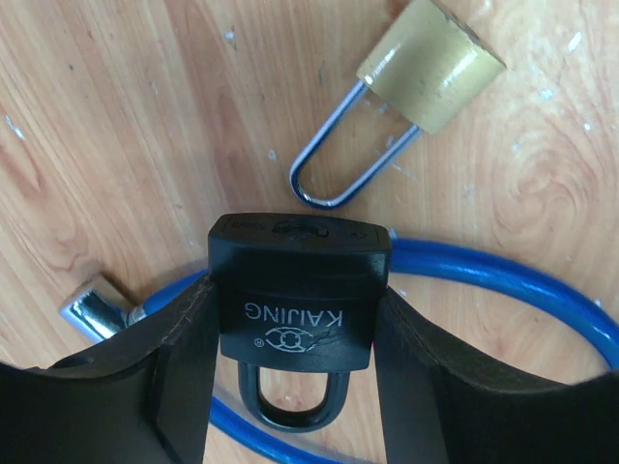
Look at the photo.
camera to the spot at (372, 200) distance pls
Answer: 0.149 m.
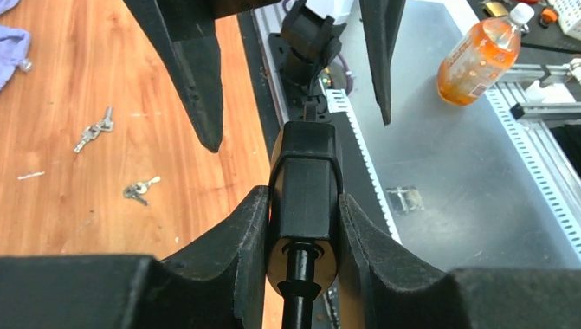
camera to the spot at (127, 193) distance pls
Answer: 0.473 m.
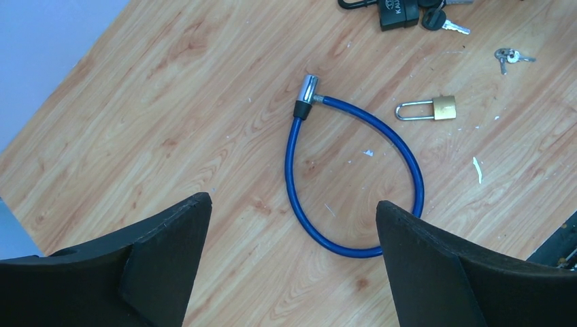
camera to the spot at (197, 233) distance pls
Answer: 0.132 m.
